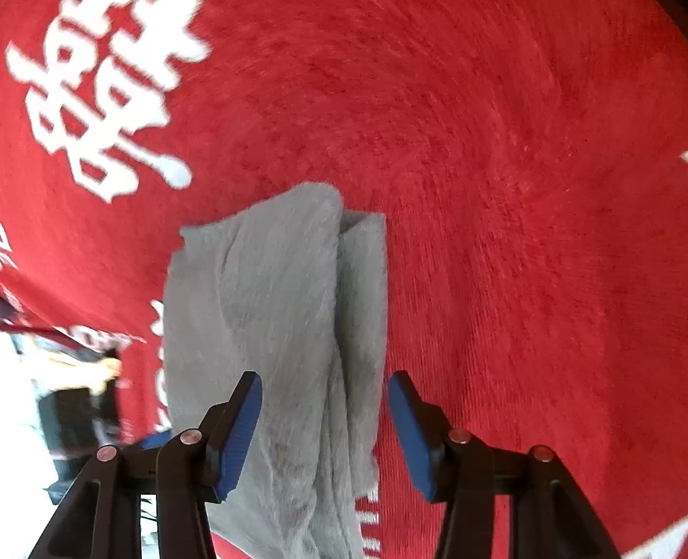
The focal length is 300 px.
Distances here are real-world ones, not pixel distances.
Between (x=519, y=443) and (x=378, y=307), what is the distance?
9.8cm

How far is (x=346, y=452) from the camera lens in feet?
0.441

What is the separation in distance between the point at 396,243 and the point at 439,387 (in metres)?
0.078

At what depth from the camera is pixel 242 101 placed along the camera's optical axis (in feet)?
0.449

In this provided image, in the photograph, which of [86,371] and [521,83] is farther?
[86,371]

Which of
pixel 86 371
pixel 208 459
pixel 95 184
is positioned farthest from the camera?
pixel 86 371

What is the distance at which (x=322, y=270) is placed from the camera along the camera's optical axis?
0.474 feet

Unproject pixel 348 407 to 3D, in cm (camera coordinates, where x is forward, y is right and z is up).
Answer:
(14.5, 0.3, -6.6)

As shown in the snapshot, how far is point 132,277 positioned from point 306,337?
0.301 m

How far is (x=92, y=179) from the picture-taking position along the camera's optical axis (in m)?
0.160

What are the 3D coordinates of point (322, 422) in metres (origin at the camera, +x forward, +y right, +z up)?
(0.135, -0.010, -0.069)

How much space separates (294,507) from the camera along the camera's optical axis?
0.124m

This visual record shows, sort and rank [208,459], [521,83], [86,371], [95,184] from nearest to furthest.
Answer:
[208,459] → [521,83] → [95,184] → [86,371]

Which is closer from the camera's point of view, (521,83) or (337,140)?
(521,83)

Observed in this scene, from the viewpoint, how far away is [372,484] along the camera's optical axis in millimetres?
135

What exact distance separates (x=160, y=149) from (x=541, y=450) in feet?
0.783

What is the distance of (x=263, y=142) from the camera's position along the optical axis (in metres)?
0.166

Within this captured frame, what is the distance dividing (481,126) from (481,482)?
156 millimetres

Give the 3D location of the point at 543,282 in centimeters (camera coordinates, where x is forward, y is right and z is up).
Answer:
(11.3, 9.0, 0.0)

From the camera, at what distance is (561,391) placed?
3.89 inches

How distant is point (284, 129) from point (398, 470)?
0.654ft

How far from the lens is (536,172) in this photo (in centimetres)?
12.0
